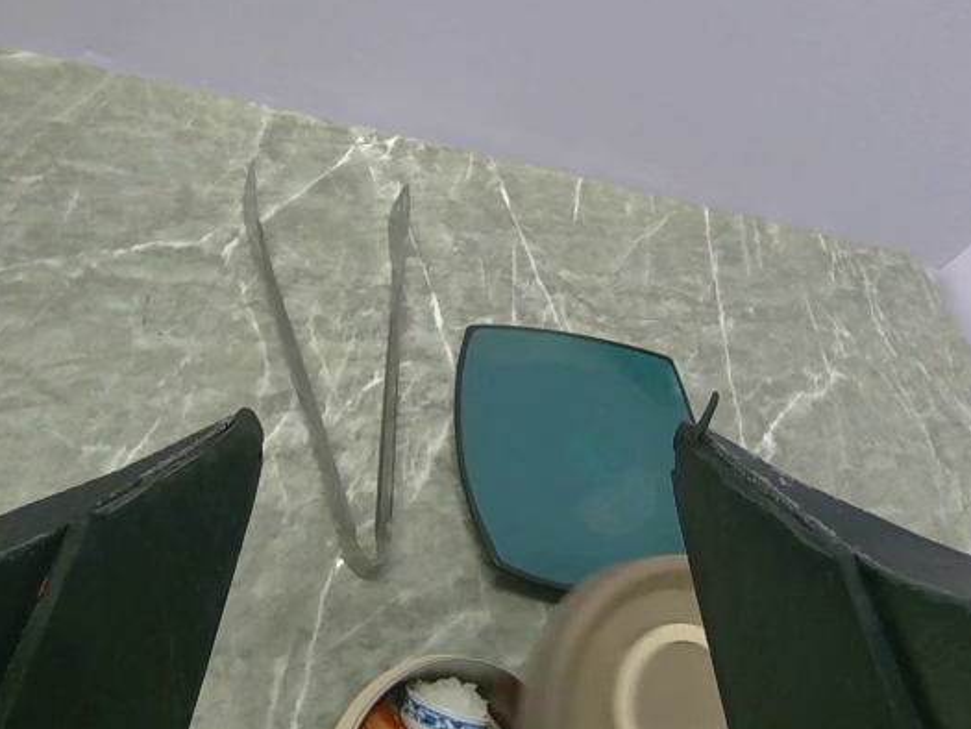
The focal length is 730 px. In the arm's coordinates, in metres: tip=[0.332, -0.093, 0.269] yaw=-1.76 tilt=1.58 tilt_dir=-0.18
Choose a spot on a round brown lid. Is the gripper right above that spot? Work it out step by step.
Round brown lid: pixel (620, 705)
Spot straight below the gripper: (259, 715)
Gap right in the image ≈ 0.096 m
Gap up in the image ≈ -0.019 m
Image right, in the arm's axes = (cos(yaw), sin(yaw)) = (cos(-1.76), sin(-1.76)) = (-0.188, -0.982)
Image up, in the arm's axes = (-sin(yaw), cos(yaw)) = (0.982, -0.188)
Move = gap right * image right + gap up * image up = 0.096 * (-0.188, -0.982) + (-0.019) * (0.982, -0.188) = (-0.037, -0.091) m
Target = tip + move = (0.332, -0.093) + (-0.037, -0.091) = (0.295, -0.184) m
Length of the move = sqrt((-0.037)^2 + (-0.091)^2) = 0.098 m
Lined up (within 0.02 m)? 0.098 >= 0.02, so no
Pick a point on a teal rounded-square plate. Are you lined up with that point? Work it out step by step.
Teal rounded-square plate: pixel (566, 419)
Spot straight below the gripper: (259, 715)
Gap right in the image ≈ 0.157 m
Gap up in the image ≈ 0.194 m
Image right, in the arm's axes = (cos(yaw), sin(yaw)) = (cos(-1.76), sin(-1.76)) = (-0.188, -0.982)
Image up, in the arm's axes = (-sin(yaw), cos(yaw)) = (0.982, -0.188)
Move = gap right * image right + gap up * image up = 0.157 * (-0.188, -0.982) + 0.194 * (0.982, -0.188) = (0.161, -0.191) m
Target = tip + move = (0.332, -0.093) + (0.161, -0.191) = (0.493, -0.284) m
Length of the move = sqrt(0.161^2 + (-0.191)^2) = 0.250 m
Lined up (within 0.02 m)? 0.250 >= 0.02, so no
